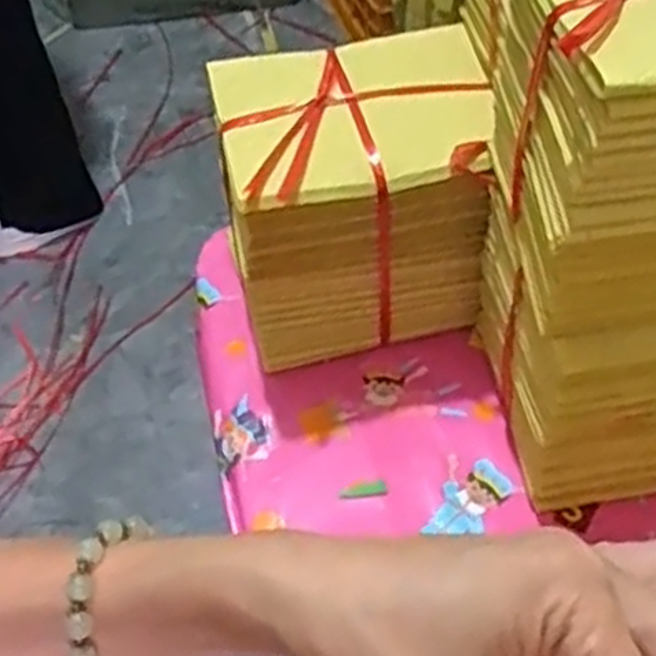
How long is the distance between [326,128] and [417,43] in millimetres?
88

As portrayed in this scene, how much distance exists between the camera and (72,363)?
1529 mm

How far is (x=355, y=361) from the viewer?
56.8cm

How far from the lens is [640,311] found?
40.6 cm

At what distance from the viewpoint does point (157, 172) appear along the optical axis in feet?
5.716

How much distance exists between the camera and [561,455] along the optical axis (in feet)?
1.539

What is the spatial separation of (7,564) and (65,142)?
164.0 centimetres

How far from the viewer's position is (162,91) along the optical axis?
1886 mm

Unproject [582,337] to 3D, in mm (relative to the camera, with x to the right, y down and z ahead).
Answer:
(111, 4, 414)

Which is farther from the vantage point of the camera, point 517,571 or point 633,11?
point 633,11

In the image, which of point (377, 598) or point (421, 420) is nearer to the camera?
point (377, 598)

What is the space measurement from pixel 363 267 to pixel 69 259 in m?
1.212

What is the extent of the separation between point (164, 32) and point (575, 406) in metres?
1.834

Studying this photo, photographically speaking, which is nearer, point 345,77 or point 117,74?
point 345,77

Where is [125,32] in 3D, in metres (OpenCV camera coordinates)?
(-0.436, -0.638, 2.050)

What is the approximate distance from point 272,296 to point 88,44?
1686 millimetres

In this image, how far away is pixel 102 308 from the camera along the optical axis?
1564 mm

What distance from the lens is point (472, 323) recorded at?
57.3 cm

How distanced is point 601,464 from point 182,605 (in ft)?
0.883

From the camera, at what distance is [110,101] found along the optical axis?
1.896 metres

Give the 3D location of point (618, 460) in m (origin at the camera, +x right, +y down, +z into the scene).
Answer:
(0.145, 0.066, 0.476)

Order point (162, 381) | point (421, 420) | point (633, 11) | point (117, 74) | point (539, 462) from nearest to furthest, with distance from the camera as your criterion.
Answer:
point (633, 11), point (539, 462), point (421, 420), point (162, 381), point (117, 74)

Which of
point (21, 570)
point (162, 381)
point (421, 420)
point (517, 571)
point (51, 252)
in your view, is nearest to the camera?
point (517, 571)
